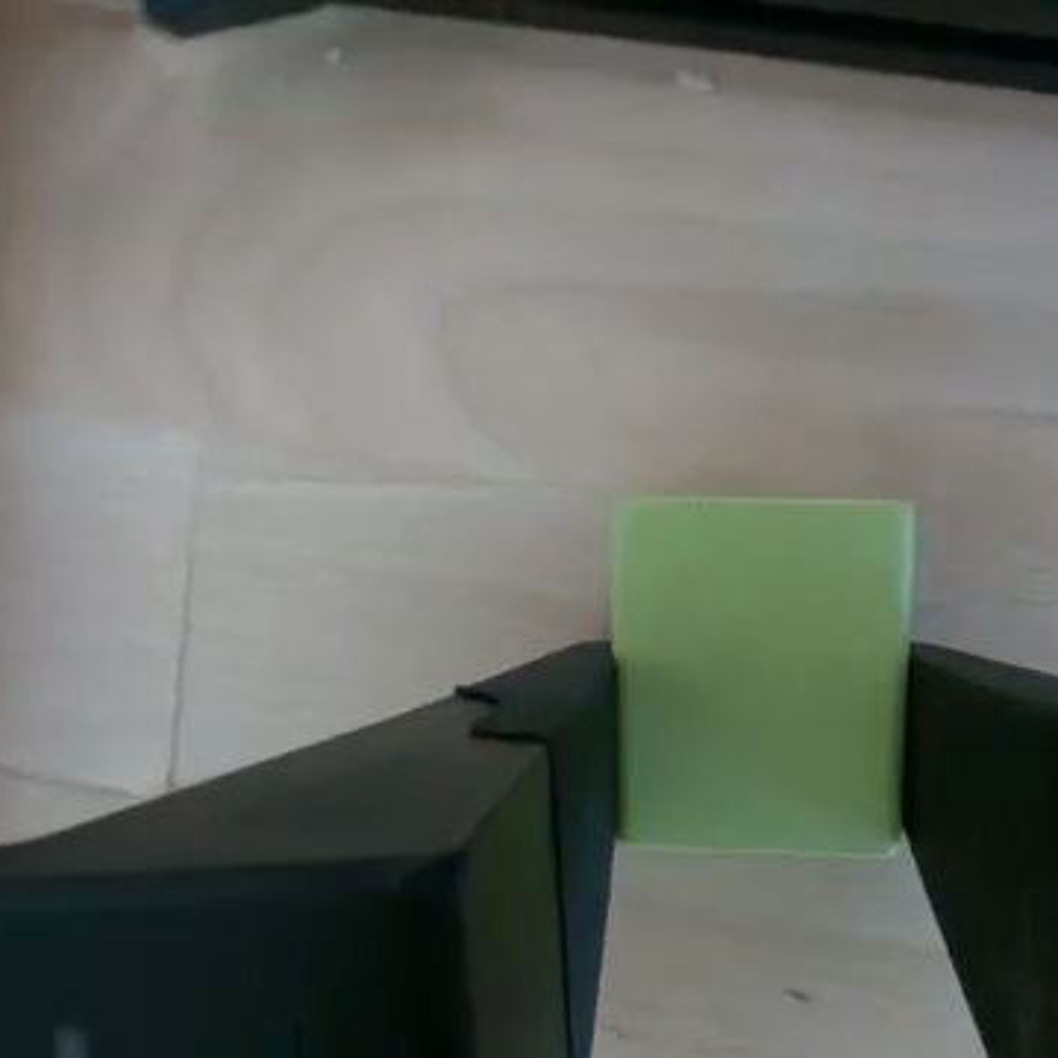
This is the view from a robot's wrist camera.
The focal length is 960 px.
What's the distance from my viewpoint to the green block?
Maybe 10.1 centimetres.
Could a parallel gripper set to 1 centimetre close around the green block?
no
